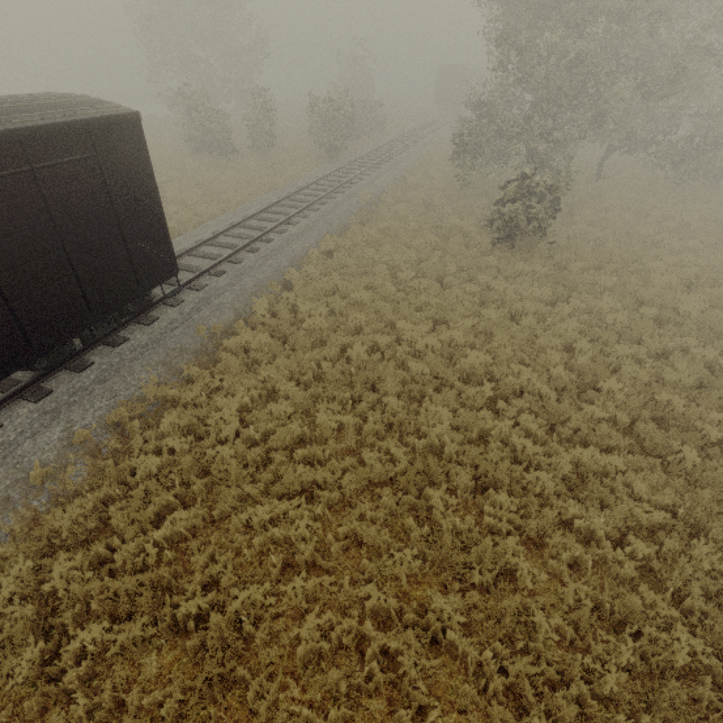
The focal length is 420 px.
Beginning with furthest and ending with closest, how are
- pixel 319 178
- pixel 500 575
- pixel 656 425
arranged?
pixel 319 178
pixel 656 425
pixel 500 575

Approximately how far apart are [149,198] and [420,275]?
8407 millimetres

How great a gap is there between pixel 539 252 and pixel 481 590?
13.5 meters

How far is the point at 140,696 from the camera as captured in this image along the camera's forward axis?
529 centimetres

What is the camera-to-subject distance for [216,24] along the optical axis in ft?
110

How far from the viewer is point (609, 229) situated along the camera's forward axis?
18018 millimetres

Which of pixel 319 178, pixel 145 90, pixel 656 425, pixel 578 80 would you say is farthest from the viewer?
pixel 145 90

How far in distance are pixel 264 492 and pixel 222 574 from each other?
5.66ft

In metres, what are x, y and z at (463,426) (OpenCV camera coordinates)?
(2.19, 1.38, 8.94)

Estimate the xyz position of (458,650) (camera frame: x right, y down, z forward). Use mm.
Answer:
(1314, 3883, 5728)

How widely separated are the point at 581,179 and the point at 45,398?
1102 inches

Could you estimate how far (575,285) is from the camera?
1361 cm

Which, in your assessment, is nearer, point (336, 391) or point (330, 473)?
point (330, 473)

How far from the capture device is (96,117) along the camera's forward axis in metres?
7.81

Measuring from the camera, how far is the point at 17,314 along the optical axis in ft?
24.1

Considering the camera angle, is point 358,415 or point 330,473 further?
point 358,415

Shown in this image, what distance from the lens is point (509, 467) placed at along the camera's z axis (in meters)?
7.46

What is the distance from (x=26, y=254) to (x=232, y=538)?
6.01 m

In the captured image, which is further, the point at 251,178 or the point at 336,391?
the point at 251,178

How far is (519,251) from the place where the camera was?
16334mm

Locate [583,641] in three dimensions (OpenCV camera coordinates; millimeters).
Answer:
(3063, 3833, 5808)

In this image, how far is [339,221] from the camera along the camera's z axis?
18226 mm

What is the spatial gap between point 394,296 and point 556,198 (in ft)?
27.8
